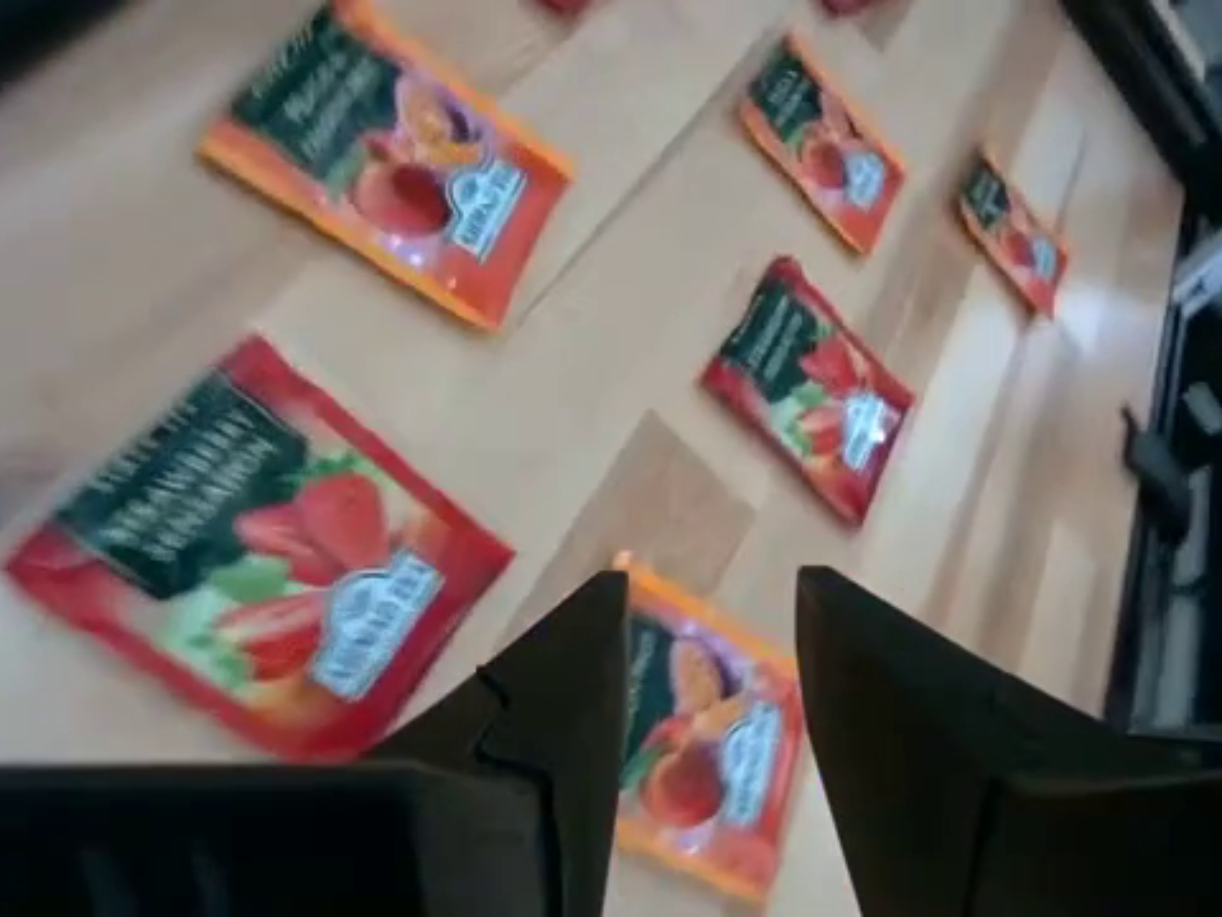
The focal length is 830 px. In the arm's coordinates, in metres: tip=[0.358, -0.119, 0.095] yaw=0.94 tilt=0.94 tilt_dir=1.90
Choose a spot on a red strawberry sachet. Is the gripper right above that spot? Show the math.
Red strawberry sachet: at (258, 556)
Where the gripper would land: (429, 678)
Error right in the picture ~ -0.038 m
Error up in the picture ~ 0.020 m
Picture right, in the arm's axes = (cos(yaw), sin(yaw)) = (cos(0.94), sin(0.94)) = (0.590, 0.808)
Picture up, in the arm's axes = (-sin(yaw), cos(yaw)) = (-0.808, 0.590)
Move = error right * picture right + error up * picture up = -0.038 * (0.590, 0.808) + 0.020 * (-0.808, 0.590) = (-0.039, -0.019) m
New position = tip + move = (0.358, -0.119) + (-0.039, -0.019) = (0.319, -0.138) m
Length of the move = sqrt((-0.039)**2 + (-0.019)**2) = 0.043 m
Lined up (within 0.02 m)? 0.043 >= 0.02, so no
